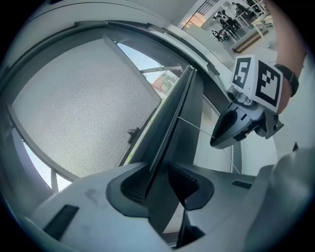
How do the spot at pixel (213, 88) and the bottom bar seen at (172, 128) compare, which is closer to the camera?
The bottom bar seen at (172, 128) is the nearer one.
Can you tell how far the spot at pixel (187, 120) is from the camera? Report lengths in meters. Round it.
The camera is 0.15 meters from the spot at pixel (187, 120).
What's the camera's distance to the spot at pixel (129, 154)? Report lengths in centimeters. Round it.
It's about 42 centimeters away.
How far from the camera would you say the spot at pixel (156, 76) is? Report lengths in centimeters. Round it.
I'd say 50 centimeters.
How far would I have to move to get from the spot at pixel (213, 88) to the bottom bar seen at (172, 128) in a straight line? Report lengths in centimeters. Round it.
Around 51 centimeters, point to point.
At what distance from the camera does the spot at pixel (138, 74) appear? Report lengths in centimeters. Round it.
That's 51 centimeters.
